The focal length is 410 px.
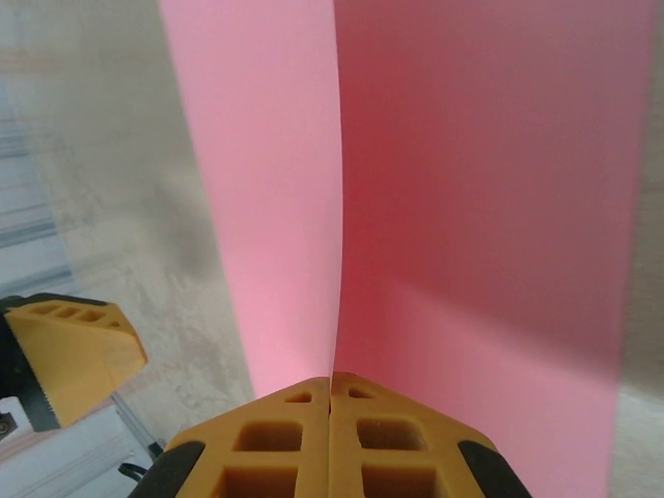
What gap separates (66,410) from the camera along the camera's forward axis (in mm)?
183

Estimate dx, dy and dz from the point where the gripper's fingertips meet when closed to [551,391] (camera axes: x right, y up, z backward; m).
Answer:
(0.051, 0.000, -0.001)

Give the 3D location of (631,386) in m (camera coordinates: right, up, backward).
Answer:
(0.060, -0.028, -0.081)

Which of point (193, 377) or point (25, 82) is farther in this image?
point (25, 82)

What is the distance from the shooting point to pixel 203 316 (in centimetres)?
24.3

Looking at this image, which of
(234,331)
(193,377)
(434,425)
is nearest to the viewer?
(434,425)

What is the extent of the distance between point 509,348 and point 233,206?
0.122m

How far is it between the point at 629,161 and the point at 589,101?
1.2 centimetres

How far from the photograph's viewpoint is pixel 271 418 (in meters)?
0.071

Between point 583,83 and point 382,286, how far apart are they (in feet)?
0.244

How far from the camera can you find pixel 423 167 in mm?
101

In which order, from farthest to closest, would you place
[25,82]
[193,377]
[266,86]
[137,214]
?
1. [25,82]
2. [193,377]
3. [137,214]
4. [266,86]

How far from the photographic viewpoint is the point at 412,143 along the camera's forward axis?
0.101 m

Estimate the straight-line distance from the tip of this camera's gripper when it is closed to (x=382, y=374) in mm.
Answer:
49

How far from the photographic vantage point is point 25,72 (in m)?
0.386

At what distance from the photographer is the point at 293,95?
0.127 metres

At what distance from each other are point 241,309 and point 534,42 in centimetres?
16.7

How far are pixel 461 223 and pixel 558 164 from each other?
2.6 centimetres

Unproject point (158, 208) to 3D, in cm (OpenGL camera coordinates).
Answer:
(-10.1, 2.3, -24.0)

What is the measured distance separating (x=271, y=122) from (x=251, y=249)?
59 mm

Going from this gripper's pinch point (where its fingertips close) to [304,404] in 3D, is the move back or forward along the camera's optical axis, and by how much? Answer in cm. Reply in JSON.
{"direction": "back", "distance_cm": 1.8}

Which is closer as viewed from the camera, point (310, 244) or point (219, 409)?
point (310, 244)

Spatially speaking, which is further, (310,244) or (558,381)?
(310,244)

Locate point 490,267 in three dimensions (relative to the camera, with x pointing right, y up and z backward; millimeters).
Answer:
(38, -5, -96)

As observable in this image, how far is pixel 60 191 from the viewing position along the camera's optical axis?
45.0 centimetres

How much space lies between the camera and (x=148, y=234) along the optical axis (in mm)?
269

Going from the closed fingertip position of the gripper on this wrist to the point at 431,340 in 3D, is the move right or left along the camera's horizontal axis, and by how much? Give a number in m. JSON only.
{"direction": "right", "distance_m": 0.029}
